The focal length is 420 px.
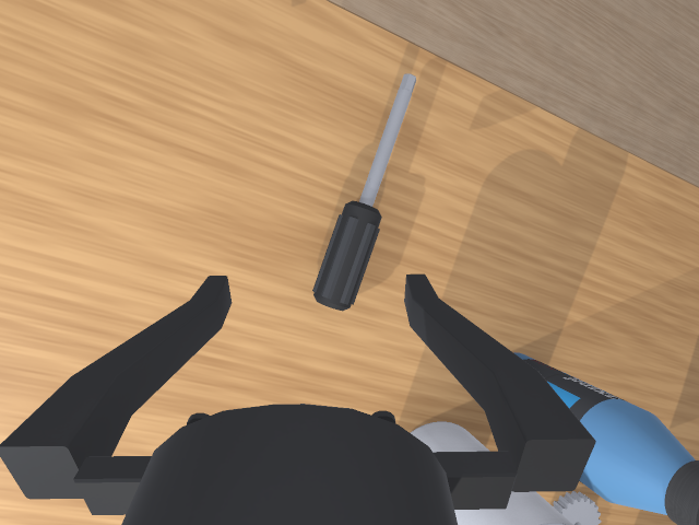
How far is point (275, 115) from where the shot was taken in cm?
24.3

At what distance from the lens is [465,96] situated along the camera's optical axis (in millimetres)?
275

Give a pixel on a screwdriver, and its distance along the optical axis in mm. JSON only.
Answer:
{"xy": [359, 221], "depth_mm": 239}

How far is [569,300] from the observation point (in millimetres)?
315

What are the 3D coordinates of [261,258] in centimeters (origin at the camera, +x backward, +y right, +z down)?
(-24.9, -5.2, -0.2)

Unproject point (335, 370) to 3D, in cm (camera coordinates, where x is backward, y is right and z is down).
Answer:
(-26.9, -0.9, 6.9)

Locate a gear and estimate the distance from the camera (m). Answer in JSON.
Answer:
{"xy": [578, 509], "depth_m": 0.326}

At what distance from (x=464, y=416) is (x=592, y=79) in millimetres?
1072

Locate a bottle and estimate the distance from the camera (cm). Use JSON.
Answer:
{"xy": [629, 451], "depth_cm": 19.9}

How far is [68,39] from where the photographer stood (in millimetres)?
211

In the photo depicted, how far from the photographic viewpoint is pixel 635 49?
107.3 centimetres

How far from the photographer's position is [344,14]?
248 mm

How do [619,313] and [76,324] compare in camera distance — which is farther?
[619,313]

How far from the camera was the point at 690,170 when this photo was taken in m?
1.167

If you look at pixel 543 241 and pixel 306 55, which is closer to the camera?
pixel 306 55

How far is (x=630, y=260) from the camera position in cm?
32.8

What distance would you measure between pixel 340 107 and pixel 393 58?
0.047 metres

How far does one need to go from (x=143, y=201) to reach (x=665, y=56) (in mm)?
1381

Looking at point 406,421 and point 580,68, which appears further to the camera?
point 580,68

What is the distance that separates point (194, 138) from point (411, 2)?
33.55 inches
